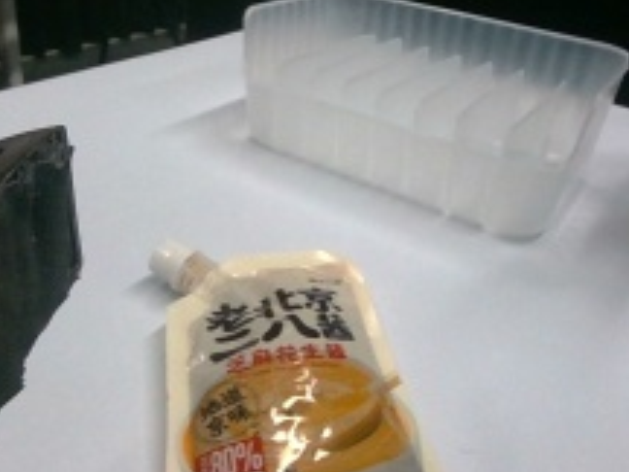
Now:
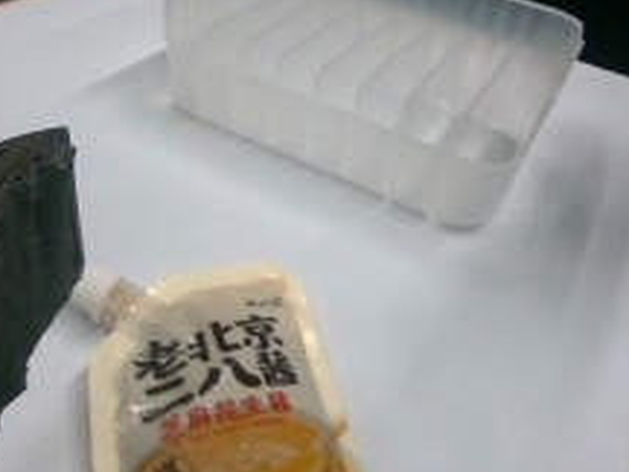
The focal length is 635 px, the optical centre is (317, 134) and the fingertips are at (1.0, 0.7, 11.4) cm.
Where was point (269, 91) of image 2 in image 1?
[334, 114]
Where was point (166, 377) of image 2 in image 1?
[234, 329]
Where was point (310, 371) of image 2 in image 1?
[365, 333]
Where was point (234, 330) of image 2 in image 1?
[297, 296]
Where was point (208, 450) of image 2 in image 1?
[269, 381]
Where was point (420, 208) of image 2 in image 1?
[477, 220]
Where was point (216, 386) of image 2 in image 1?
[279, 335]
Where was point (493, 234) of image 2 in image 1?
[550, 245]
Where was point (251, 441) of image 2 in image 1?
[309, 377]
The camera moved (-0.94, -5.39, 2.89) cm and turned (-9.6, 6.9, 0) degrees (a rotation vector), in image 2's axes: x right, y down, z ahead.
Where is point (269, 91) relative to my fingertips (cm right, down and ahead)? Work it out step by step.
Same point in image 1: (334, 114)
Lens distortion: small
Corrected for the turn = (334, 114) rotated by (9.6, -6.9, 0) degrees = (257, 5)
Parallax in y = 5 - 91 = -86 px
Pixels from centre = 5 - 134 = -129 px
Depth = (focal length * move down - pixels from centre * move ahead) / parallax = (635 * (-5.39) - (-129) * 2.89) / (-86) = (-3422.65 - (-372.81)) / (-86) = -3049.84 / (-86) = 35.5 cm
Right of the camera = (x - centre x) * depth / focal length = (269 - 317) * 35.5 / 635 = -2.7 cm
Down from the camera = (y - centre y) * depth / focal length = (91 - 134) * 35.5 / 635 = -2.4 cm
Offset = (right, down, depth) - fingertips = (-2.7, -2.4, 35.5) - (1.0, 0.7, 11.4) = (-3.7, -3.1, 24.1) cm
Would the fingertips close on that exact spot? no
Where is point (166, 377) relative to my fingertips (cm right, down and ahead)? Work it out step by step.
Same point in image 1: (234, 329)
Lens distortion: small
Corrected for the turn = (234, 329) rotated by (9.6, -6.9, 0) degrees = (159, 220)
Parallax in y = 220 - 377 = -157 px
Pixels from centre = 220 - 134 = 86 px
Depth = (focal length * move down - pixels from centre * move ahead) / parallax = (635 * (-5.39) - 86 * 2.89) / (-157) = (-3422.65 - 248.54) / (-157) = -3671.19 / (-157) = 23.4 cm
Right of the camera = (x - centre x) * depth / focal length = (166 - 317) * 23.4 / 635 = -5.6 cm
Down from the camera = (y - centre y) * depth / focal length = (377 - 134) * 23.4 / 635 = 9.0 cm
Offset = (right, down, depth) - fingertips = (-5.6, 9.0, 23.4) - (1.0, 0.7, 11.4) = (-6.6, 8.3, 12.0) cm
Would the fingertips close on that exact spot? no
